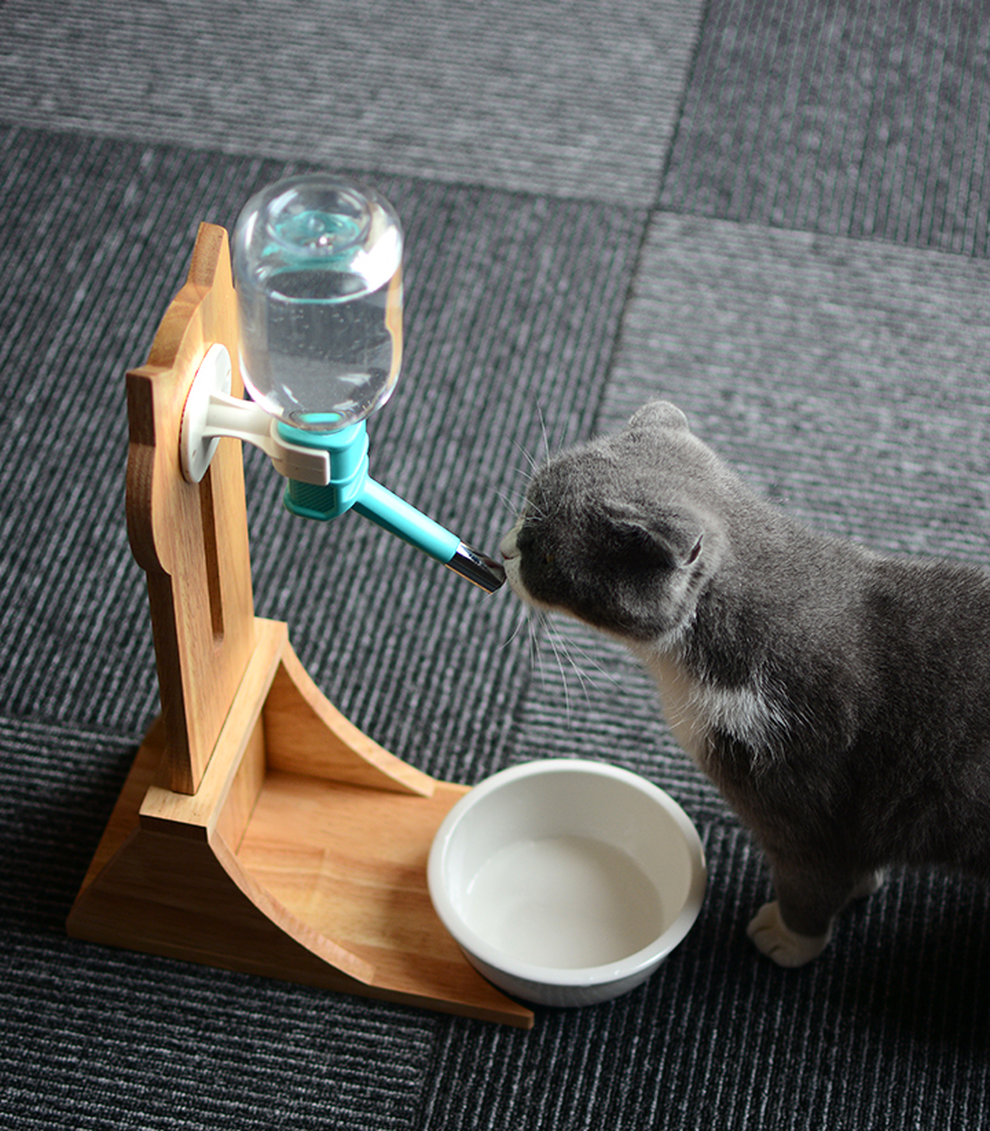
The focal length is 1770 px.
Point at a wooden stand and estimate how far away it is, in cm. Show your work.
Location: (256, 747)
Endpoints: (201, 230), (322, 984)
Size in pixels = sqrt((322 - 201)^2 + (984 - 230)^2) = 764 px
Physical size: about 35.2 cm
Depth = focal length * physical size / size in pixels = 1770 * 35.2 / 764 = 81.5 cm
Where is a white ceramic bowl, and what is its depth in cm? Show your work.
Location: (565, 881)
Endpoints: (428, 875), (703, 884)
Size in pixels = sqrt((703 - 428)^2 + (884 - 875)^2) = 275 px
Physical size: about 13.2 cm
Depth = focal length * physical size / size in pixels = 1770 * 13.2 / 275 = 85.0 cm
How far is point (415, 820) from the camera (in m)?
0.874
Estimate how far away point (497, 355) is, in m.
1.107
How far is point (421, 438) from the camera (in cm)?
106.1
